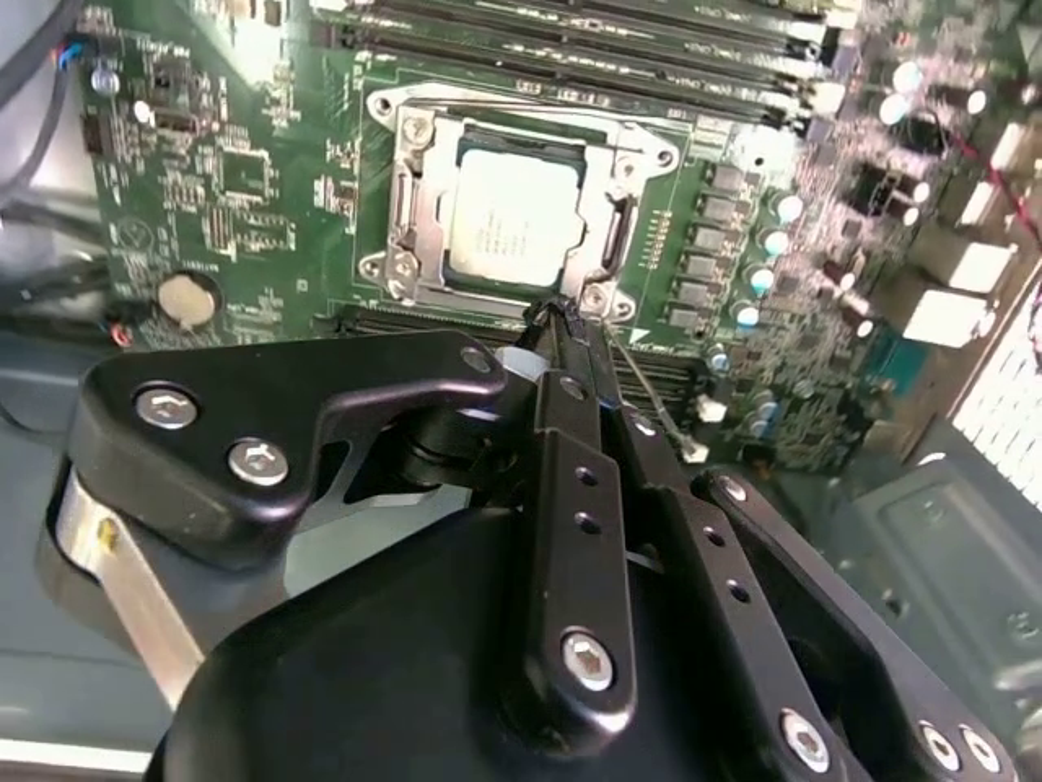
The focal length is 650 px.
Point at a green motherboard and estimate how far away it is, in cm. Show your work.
Pixel: (319, 166)
Endpoints: (109, 235), (915, 235)
Apparent span = 915 − 109 = 806 px
True span ≈ 29.1 cm
Distance from the camera = focal length × true span ÷ apparent span = 650 × 29.1 ÷ 806 = 23.5 cm
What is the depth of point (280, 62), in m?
0.202
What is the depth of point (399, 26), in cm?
19.4
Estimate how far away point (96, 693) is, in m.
0.150
